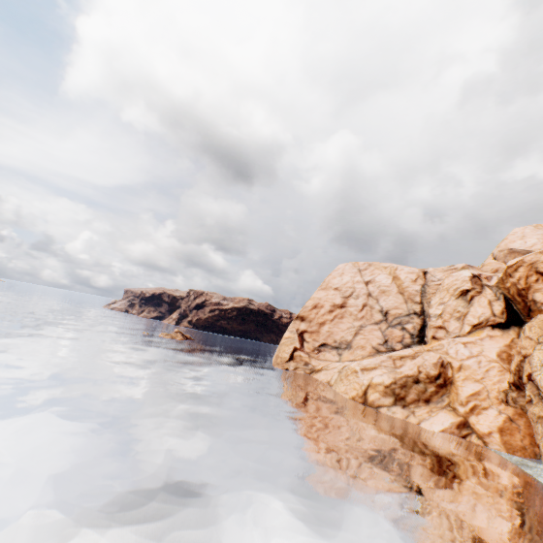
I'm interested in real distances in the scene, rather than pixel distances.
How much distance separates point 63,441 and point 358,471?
17649 mm

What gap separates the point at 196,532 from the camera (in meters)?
12.2

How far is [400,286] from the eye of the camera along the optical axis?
2714 inches

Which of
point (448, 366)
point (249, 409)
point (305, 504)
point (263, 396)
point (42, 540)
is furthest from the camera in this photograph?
point (448, 366)

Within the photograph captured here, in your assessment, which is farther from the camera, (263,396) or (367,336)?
(367,336)

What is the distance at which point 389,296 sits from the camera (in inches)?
2745

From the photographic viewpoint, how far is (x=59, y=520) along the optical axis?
1139 centimetres

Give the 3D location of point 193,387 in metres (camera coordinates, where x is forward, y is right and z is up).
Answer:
(33.66, -8.41, -12.46)

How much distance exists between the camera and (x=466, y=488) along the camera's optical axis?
845 inches

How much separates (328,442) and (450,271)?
52483 millimetres

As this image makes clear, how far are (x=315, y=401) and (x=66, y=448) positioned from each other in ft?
90.0

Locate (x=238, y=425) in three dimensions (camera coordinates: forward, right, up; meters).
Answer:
(24.87, -2.65, -12.13)

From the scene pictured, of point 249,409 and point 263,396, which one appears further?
point 263,396

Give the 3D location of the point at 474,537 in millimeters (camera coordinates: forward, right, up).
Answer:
(15736, 9890, -12970)

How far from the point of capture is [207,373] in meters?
42.1

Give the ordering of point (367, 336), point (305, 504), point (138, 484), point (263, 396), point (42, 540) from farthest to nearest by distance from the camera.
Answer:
point (367, 336) > point (263, 396) > point (305, 504) > point (138, 484) > point (42, 540)

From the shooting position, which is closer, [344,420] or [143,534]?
[143,534]

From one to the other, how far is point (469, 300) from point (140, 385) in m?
48.9

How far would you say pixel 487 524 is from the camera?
17.3 m

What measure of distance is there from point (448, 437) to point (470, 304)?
24.1 m

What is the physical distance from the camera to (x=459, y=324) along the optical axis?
49.5 metres

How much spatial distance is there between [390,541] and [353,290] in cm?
6308

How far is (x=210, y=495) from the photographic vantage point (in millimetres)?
14804
